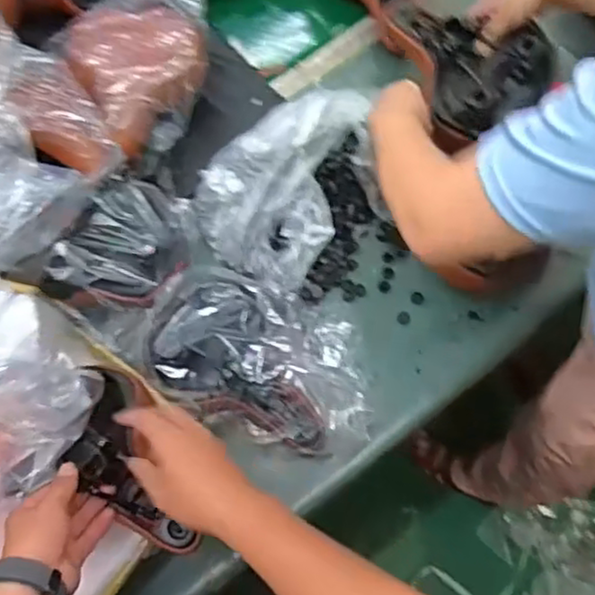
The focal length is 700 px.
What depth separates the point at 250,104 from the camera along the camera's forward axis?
1036 millimetres

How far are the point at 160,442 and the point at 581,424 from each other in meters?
0.494

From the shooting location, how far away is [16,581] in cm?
55.1

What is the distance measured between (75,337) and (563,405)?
0.609 meters

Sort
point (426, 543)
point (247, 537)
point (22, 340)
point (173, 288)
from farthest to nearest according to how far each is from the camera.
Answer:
1. point (426, 543)
2. point (173, 288)
3. point (22, 340)
4. point (247, 537)

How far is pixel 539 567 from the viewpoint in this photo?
140.3 centimetres

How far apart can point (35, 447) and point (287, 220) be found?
429 mm

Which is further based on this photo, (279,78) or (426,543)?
(426,543)

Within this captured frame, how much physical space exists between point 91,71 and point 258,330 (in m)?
0.425

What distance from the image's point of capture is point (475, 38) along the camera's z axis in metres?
0.962

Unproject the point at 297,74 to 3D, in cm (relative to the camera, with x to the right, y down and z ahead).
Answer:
(-0.1, -34.1, 109.1)

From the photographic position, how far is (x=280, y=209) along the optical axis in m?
0.941

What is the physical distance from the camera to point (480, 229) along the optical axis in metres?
0.612

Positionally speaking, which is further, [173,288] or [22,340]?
[173,288]

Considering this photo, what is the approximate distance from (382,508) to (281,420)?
0.697 meters

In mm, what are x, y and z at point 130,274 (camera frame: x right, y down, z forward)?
(-212, -28, 887)

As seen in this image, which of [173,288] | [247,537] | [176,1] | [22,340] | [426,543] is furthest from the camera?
[426,543]

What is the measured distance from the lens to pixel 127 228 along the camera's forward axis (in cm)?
88.8

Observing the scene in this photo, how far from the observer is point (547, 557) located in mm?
1404

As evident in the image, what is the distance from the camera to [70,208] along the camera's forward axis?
790 mm

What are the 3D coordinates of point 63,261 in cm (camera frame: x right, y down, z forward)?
(-28.8, -4.3, 85.7)

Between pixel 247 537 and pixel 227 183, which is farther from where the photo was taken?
pixel 227 183

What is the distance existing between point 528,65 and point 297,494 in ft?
2.032
